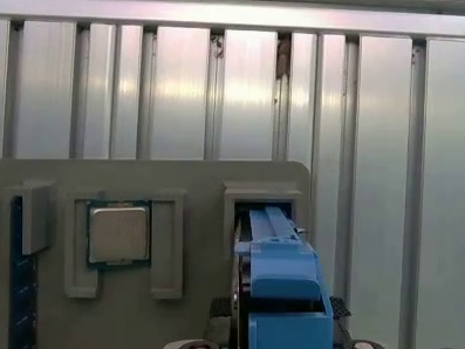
The real-world width of the square silver chip is close to 3.2 cm.
The image puts the square silver chip at a depth of 25.5 cm.
